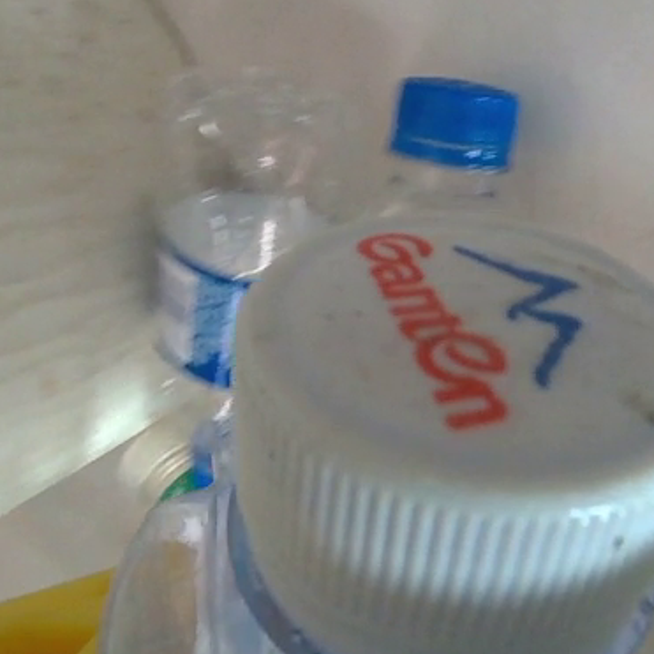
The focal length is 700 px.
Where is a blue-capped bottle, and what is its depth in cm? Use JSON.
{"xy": [453, 131], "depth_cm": 16.1}
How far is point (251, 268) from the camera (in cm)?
19.2
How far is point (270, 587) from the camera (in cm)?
6.7
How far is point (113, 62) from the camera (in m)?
0.223
